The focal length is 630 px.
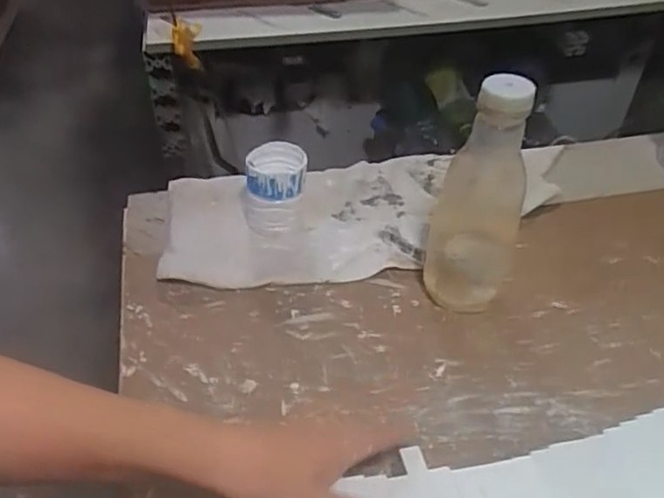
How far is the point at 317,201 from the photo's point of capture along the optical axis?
755mm

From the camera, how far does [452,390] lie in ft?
1.833

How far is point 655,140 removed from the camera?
2.818ft

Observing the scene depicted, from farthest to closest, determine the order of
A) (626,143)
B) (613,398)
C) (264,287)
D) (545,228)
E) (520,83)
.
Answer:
(626,143) > (545,228) > (264,287) > (613,398) > (520,83)

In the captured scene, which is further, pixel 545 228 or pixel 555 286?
pixel 545 228

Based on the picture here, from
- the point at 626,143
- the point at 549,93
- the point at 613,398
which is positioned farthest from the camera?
the point at 549,93

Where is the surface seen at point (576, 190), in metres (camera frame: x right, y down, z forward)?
(0.303, -0.073, 0.810)

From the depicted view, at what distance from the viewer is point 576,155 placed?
0.851m

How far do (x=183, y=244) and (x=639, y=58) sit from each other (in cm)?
148.4

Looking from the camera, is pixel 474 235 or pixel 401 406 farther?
pixel 474 235

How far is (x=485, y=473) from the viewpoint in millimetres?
451

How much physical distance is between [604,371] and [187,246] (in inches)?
17.00

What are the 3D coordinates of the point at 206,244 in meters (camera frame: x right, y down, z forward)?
(-0.140, -0.005, 0.688)

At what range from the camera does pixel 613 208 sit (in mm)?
757

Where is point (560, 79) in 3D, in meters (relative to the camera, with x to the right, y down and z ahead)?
(0.635, -0.476, 1.815)

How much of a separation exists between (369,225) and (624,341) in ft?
0.942

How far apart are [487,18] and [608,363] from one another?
36.36 inches

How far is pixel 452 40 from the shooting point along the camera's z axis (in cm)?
154.9

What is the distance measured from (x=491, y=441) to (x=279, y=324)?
0.220 m

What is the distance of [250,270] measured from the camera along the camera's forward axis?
66.1cm

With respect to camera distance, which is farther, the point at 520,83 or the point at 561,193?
the point at 561,193

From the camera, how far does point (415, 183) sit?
800mm

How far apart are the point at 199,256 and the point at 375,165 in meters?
0.278
